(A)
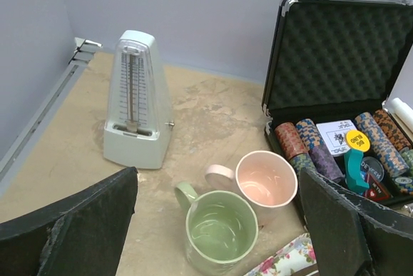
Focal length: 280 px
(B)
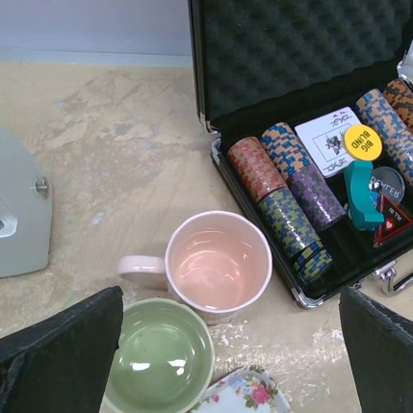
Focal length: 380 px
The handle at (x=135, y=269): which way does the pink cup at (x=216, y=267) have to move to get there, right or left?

left

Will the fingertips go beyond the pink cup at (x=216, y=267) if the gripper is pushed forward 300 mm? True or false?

true

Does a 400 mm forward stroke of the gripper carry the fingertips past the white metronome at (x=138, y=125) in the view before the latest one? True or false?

true

